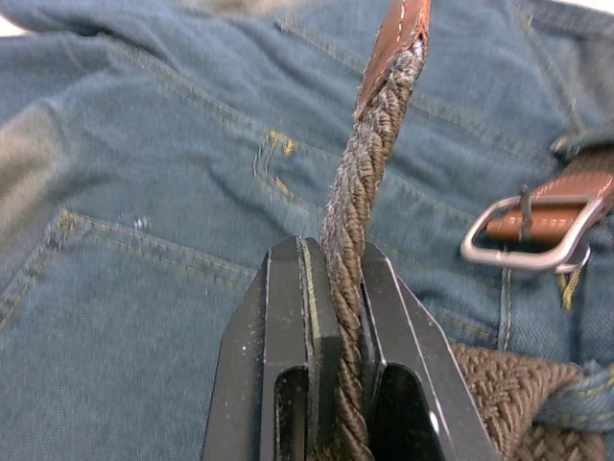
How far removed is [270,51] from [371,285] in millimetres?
223

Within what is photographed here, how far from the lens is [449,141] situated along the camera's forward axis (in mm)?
199

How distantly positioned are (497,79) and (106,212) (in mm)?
233

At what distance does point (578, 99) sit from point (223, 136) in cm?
20.3

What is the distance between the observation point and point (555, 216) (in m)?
0.155

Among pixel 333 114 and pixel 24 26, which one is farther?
pixel 24 26

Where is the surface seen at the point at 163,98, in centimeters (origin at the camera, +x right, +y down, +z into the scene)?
(-8.7, -8.0, 23.1)

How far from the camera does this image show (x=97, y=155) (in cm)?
20.9

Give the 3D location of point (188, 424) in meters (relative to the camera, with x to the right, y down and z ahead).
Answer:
(-0.043, 0.072, 0.138)

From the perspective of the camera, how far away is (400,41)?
0.079 metres

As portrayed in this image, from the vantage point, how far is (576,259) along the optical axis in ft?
0.486

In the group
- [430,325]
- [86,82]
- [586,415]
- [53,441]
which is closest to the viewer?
[430,325]

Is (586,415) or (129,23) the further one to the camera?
(129,23)

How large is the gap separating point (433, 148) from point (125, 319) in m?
0.169

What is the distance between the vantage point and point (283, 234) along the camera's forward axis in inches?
6.94

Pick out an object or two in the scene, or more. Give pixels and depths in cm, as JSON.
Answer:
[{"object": "silver buckle", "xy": [523, 236], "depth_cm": 15.7}]

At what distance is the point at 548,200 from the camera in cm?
16.3

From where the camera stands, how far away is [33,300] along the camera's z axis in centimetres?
16.8
